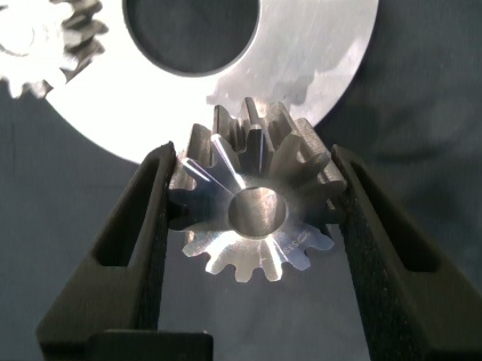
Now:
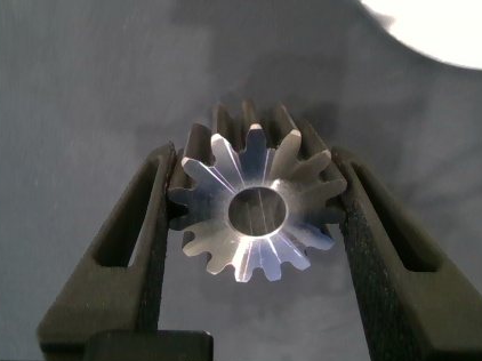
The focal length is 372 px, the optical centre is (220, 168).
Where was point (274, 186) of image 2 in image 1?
moved
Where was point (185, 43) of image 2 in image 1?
[15, 195]
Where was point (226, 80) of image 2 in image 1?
[54, 210]
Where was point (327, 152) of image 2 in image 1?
on the gripper
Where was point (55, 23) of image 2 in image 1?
out of view
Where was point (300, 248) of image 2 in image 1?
on the gripper
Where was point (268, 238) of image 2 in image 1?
moved
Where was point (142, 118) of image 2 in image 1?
[9, 246]
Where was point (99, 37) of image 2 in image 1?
out of view
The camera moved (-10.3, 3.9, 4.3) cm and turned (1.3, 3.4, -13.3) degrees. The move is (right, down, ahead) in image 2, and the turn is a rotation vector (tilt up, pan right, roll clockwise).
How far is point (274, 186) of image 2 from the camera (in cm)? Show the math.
Same point in image 1: it moved, so can't triangulate
Estimated depth ≈ 10.1 cm
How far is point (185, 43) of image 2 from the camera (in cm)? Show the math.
Same point in image 1: (15, 195)
Lens distortion: small
With the camera's turn undone = (15, 195) rotated by (-1.3, -3.4, 13.3) degrees = (-16, 152)
Parallax in x = -16 − 185 = -201 px
Pixels from centre = -16 − 220 = -236 px
Depth = (focal length × move right − pixels from centre × move ahead) ÷ parallax = (372 × (-10.3) − (-236) × 4.3) ÷ (-201) = (-3831.6 − (-1014.8)) ÷ (-201) = -2816.8 ÷ (-201) = 14.0 cm
